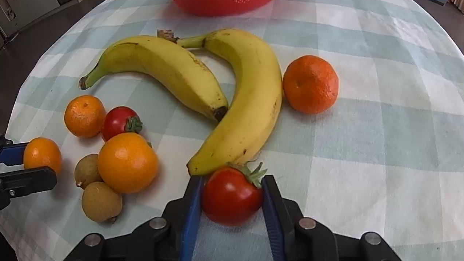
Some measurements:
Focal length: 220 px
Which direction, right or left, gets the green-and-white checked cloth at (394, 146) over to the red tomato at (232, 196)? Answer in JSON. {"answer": "left"}
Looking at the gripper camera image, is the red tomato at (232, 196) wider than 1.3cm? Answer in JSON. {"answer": true}
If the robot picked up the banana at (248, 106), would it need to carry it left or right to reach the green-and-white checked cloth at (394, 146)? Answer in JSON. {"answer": "right"}
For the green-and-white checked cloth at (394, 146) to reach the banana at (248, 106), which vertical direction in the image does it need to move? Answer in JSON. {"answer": "up"}
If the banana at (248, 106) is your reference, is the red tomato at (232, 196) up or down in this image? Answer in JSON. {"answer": "down"}
